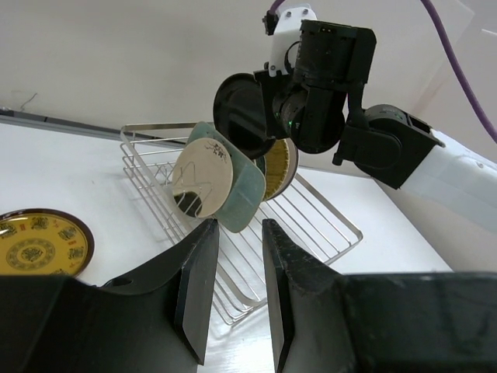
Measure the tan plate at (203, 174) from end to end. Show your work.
Actual size: about 14.7 cm
Opposite edges: (193, 216), (211, 138)
Size in pixels = sqrt((211 - 193)^2 + (216 - 138)^2) = 80 px
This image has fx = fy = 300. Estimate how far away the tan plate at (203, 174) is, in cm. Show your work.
Depth = focal length * actual size / size in pixels = 300 * 14.7 / 80 = 55.1 cm
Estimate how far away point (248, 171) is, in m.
0.52
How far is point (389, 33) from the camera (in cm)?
75.8
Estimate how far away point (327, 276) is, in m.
0.08
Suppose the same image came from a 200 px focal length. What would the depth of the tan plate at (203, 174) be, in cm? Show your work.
Depth = focal length * actual size / size in pixels = 200 * 14.7 / 80 = 36.8 cm
